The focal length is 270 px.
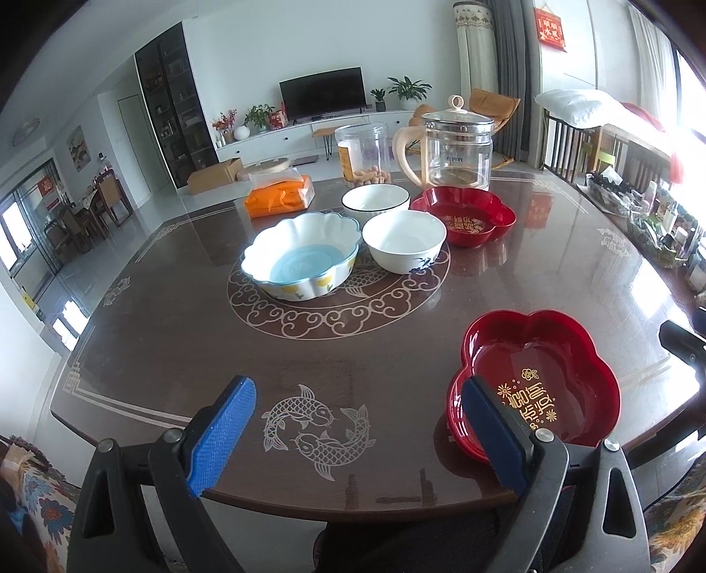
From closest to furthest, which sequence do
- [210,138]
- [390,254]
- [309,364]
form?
[309,364]
[390,254]
[210,138]

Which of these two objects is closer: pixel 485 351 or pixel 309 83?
pixel 485 351

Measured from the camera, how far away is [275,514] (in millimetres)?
188

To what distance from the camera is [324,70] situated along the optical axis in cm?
199.7

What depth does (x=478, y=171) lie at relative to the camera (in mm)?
464

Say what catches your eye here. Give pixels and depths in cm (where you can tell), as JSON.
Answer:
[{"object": "glass kettle", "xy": [457, 146]}, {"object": "scalloped blue bowl", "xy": [302, 256], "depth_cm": 41.6}, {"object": "black-rimmed bowl", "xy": [375, 199], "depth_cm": 45.8}, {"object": "white bowl", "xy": [404, 240], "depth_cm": 38.2}, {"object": "bench", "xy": [324, 133], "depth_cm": 222.4}]

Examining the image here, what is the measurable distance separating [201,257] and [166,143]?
3.314m

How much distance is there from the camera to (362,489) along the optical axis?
192 millimetres

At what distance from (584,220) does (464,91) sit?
2466 mm

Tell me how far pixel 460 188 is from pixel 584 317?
1.048ft

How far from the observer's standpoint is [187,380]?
29.0 cm

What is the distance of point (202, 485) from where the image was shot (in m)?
0.058

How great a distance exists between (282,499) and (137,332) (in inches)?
15.34

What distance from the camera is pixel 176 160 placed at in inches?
97.79

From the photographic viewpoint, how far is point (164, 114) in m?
2.027

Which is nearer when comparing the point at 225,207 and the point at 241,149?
the point at 225,207

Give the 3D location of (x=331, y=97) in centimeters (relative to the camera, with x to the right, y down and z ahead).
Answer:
(-26.8, -211.1, 219.5)

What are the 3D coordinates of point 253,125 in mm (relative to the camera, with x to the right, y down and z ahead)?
(-1135, -1956, 2362)
